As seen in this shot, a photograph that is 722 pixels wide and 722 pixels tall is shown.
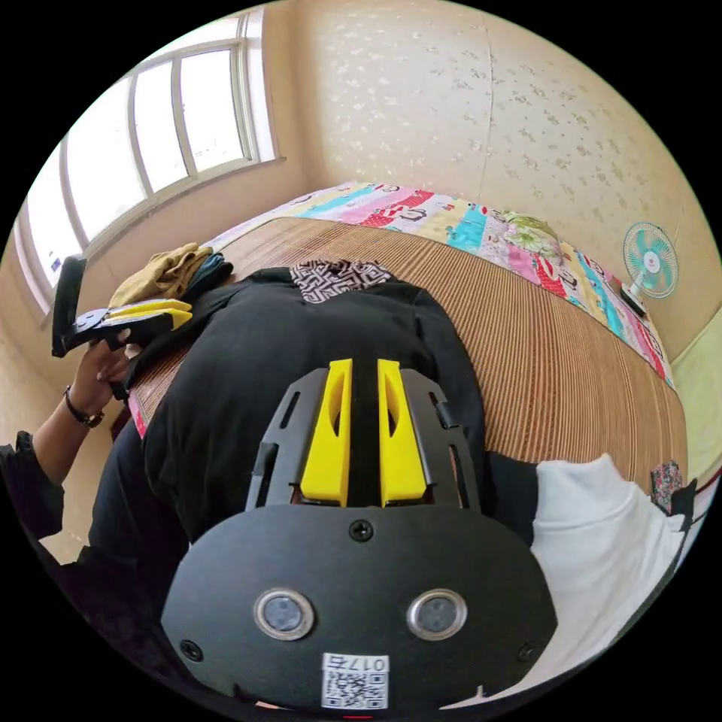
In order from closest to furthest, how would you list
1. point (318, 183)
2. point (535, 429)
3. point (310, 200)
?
point (535, 429)
point (310, 200)
point (318, 183)

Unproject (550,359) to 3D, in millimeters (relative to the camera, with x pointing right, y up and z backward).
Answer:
(358, 18, -308)

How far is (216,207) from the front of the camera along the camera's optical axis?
0.869 meters

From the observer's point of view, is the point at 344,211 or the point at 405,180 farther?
the point at 405,180

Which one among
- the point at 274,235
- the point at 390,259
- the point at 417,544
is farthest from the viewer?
the point at 274,235

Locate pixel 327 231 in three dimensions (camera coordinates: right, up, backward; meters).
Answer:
(-0.112, 0.447, -0.596)

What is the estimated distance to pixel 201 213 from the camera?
2.678 ft

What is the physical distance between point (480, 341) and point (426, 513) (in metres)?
0.351

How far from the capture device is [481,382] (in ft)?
0.949

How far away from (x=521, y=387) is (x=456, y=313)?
0.178m

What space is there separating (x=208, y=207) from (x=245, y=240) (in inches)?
28.12

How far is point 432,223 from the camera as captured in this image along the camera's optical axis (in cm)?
62.7

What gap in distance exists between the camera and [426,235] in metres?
0.568

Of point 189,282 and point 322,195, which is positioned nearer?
point 189,282

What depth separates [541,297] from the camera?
1.357 ft

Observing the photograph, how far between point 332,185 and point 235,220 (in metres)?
0.718

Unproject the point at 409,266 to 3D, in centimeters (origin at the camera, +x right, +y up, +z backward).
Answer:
(11.2, 24.2, -45.7)

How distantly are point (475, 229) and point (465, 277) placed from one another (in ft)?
1.388

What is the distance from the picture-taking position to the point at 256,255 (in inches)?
21.27

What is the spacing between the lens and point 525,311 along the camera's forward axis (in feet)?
1.239

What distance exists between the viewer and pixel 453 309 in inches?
14.77

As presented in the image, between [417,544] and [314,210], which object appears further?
[314,210]

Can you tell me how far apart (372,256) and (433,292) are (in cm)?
19.4
